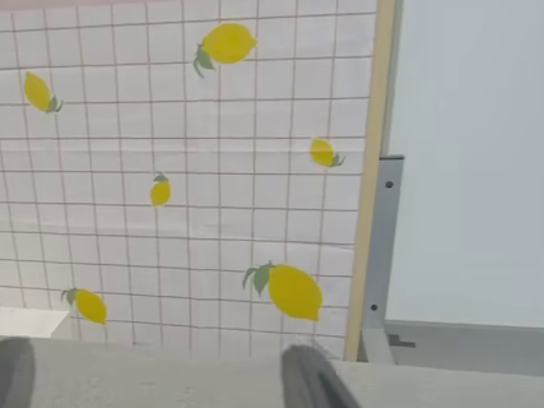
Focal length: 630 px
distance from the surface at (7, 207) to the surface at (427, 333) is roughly 72.2 cm
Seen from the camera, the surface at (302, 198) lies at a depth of 92.2 cm.
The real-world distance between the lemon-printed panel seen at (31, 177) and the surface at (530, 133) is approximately 72.7 cm.
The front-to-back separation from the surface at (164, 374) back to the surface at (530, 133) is 57.8 cm.
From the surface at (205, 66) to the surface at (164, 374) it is 54.4 cm.
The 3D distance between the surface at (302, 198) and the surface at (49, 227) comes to 39.2 cm.
